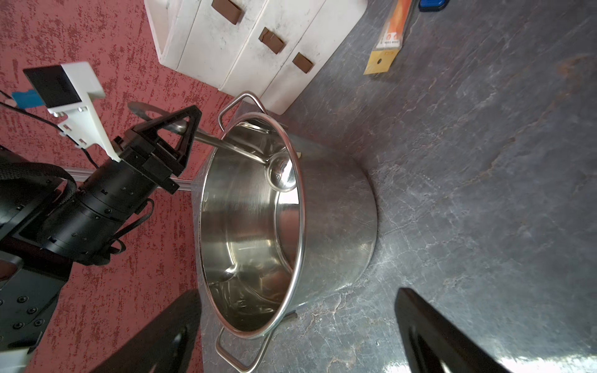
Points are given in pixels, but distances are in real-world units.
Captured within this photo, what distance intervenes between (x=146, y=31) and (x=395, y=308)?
65.8cm

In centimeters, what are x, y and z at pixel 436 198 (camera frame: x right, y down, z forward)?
(17.6, 1.7, 26.0)

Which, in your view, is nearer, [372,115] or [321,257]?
[321,257]

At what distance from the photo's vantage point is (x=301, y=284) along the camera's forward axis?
0.19 meters

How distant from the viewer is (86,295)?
625 mm

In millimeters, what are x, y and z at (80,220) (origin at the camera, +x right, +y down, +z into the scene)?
(-220, 36, 214)

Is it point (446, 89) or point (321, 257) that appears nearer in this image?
point (321, 257)

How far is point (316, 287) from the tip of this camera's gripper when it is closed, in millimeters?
132

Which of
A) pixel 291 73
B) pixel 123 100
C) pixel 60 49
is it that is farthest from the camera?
pixel 123 100

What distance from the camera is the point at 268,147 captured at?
1.194ft

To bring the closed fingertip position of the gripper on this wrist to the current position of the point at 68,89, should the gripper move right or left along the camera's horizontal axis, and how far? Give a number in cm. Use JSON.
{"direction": "left", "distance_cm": 20.8}

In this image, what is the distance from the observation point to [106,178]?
0.22 meters

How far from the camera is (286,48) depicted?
1.203ft

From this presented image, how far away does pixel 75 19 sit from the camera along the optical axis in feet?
1.39

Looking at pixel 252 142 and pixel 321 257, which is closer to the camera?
pixel 321 257

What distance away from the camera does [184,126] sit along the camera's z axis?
277 millimetres

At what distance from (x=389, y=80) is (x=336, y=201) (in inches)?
8.32

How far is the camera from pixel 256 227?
425 millimetres

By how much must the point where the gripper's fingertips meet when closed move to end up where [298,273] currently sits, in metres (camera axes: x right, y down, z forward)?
(0.003, 0.025, 0.091)

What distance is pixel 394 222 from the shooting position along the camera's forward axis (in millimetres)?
293

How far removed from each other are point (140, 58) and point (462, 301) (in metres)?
0.76

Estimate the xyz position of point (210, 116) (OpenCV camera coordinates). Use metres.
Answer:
(-0.292, -0.214, 0.718)

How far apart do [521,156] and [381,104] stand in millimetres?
172

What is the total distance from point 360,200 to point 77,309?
0.85m

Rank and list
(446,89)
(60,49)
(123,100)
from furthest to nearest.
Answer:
1. (123,100)
2. (60,49)
3. (446,89)

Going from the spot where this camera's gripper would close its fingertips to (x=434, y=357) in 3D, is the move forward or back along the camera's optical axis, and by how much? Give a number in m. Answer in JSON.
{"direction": "back", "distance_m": 0.024}

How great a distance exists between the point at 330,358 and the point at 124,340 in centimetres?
66.8
